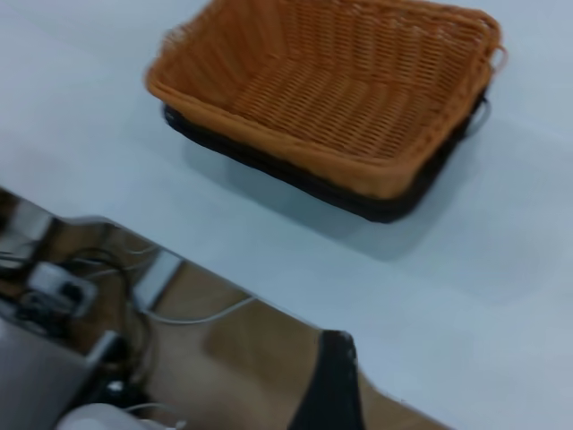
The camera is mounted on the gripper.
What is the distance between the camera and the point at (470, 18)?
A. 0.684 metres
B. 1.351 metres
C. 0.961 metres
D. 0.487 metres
D. 0.487 metres
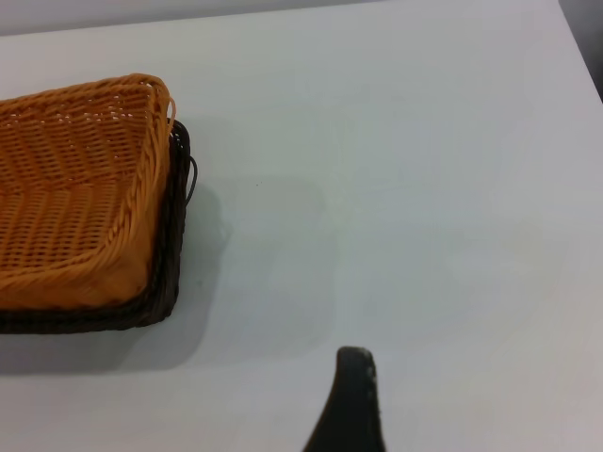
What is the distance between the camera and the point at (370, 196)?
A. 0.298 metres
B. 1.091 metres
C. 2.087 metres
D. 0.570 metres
D. 0.570 metres
